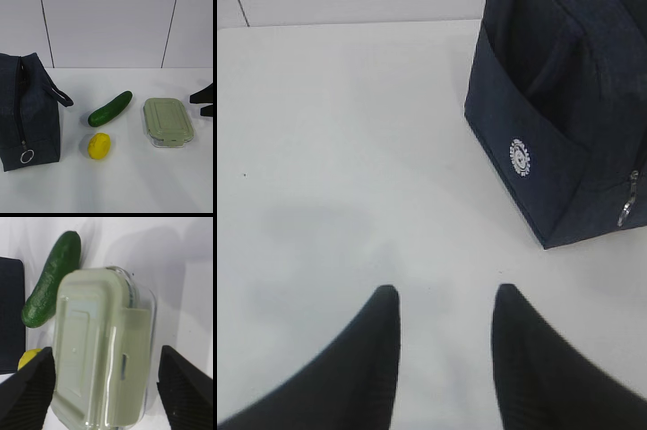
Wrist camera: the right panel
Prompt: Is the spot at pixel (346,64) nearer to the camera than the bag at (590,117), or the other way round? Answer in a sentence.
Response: The bag at (590,117) is closest.

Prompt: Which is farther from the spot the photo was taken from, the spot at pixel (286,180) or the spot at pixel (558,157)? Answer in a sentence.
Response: The farther one is the spot at pixel (286,180).

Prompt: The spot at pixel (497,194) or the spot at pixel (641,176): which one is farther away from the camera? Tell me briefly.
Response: The spot at pixel (497,194).

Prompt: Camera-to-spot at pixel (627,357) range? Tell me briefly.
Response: Estimated at 34.4 cm.

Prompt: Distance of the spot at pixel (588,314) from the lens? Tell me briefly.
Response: Looks like 36.7 cm.

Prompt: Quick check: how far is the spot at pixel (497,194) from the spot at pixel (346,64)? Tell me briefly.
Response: About 28.9 cm.

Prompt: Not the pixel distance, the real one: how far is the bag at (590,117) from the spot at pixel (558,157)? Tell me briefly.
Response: 4.6 cm or so.

